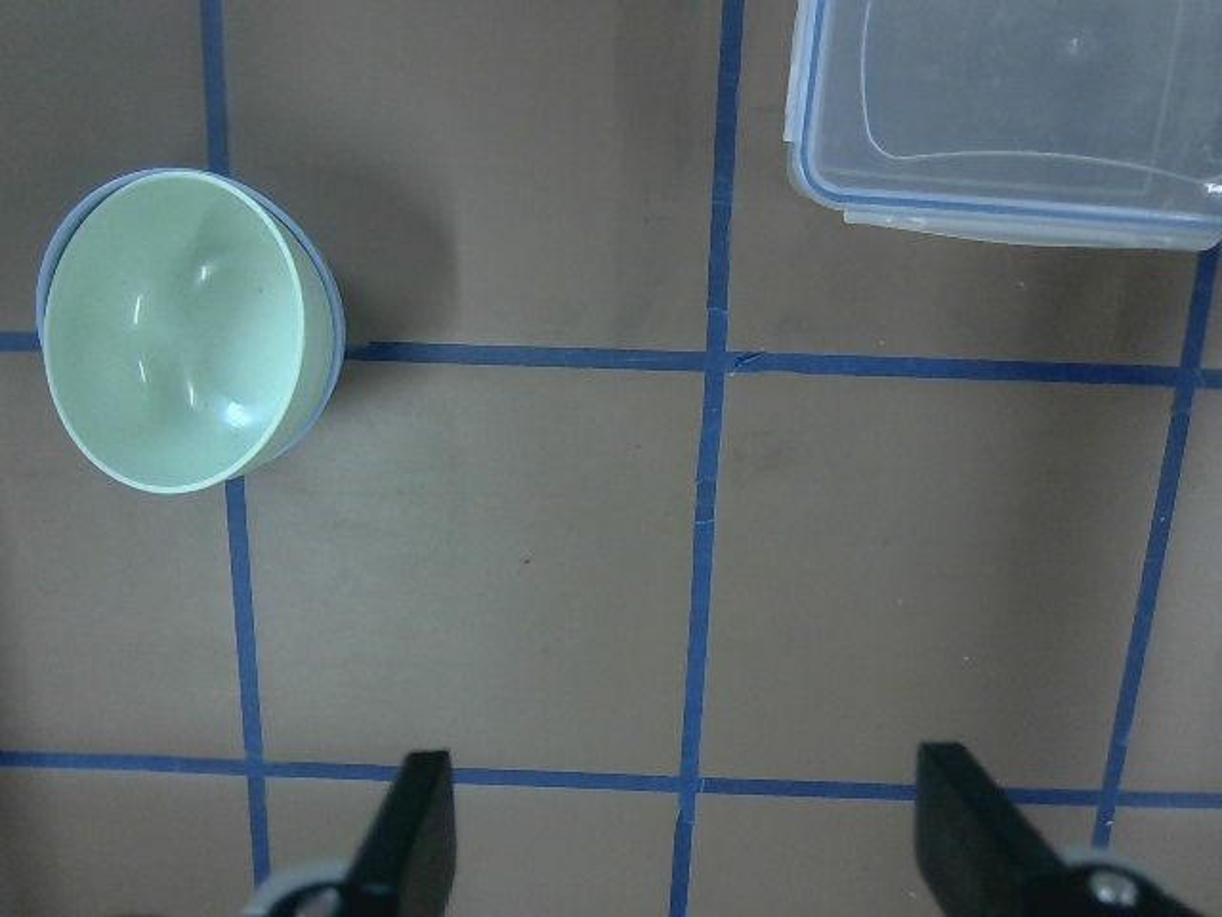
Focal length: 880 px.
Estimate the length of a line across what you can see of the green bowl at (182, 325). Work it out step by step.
Physical span ≈ 13.2 cm
Opposite edges: (44, 362), (337, 289)
Span in pixels = √((337 − 44)² + (362 − 289)²) = 302 px
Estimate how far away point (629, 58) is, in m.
0.410
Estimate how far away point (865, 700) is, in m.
0.481
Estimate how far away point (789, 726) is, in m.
0.485
